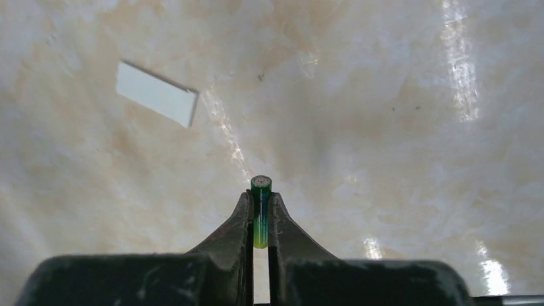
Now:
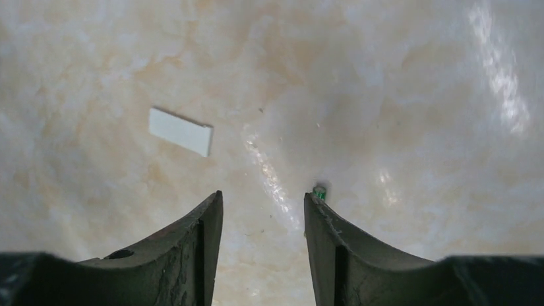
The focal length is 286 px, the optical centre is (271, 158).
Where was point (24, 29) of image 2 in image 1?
out of view
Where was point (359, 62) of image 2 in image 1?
[385, 33]
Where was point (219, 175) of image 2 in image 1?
[201, 149]
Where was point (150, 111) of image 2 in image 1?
[119, 65]
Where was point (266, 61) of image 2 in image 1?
[273, 18]
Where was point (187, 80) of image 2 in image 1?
[170, 31]
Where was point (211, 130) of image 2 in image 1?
[196, 96]
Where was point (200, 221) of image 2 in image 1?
on the gripper
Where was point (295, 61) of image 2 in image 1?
[308, 22]
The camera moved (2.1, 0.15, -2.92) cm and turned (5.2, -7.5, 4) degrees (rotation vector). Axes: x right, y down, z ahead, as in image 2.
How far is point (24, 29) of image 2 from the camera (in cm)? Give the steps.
Same point in image 1: out of view, so can't triangulate
Depth by eye ≈ 27.1 cm
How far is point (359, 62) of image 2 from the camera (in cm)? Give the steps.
Same point in image 1: (385, 33)
Lens distortion: small
With the camera's turn undone = (385, 33) rotated by (-5.2, 7.5, -4) degrees = (417, 47)
Parallax in x = 417 - 359 = 58 px
Pixels from centre = 417 - 271 = 146 px
Depth = (focal length · move right - pixels from centre · move ahead) / parallax = (286 · 2.1 - 146 · (-2.92)) / 58 = (600.6 - (-426.32)) / 58 = 1026.92 / 58 = 17.7 cm
